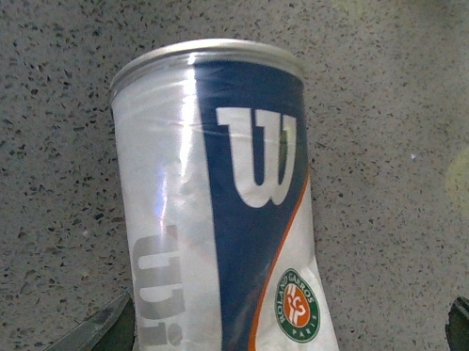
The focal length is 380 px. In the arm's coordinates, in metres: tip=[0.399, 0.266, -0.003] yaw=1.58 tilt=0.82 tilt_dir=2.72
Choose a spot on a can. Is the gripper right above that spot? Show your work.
Can: pixel (236, 275)
Going straight down, the gripper lands at: (248, 304)
Gap right in the image ≈ -0.007 m
Gap up in the image ≈ 0.009 m
Image right, in the arm's axes = (cos(yaw), sin(yaw)) = (cos(1.58), sin(1.58)) = (-0.009, 1.000)
Image up, in the arm's axes = (-sin(yaw), cos(yaw)) = (-1.000, -0.009)
Move = gap right × image right + gap up × image up = -0.007 × (-0.009, 1.000) + 0.009 × (-1.000, -0.009) = (-0.009, -0.007) m
Target = tip + move = (0.399, 0.266) + (-0.009, -0.007) = (0.390, 0.259) m
Distance to move = √((-0.009)² + (-0.007)²) = 0.011 m
Lined up (within 0.02 m)? 0.011 < 0.02, so yes
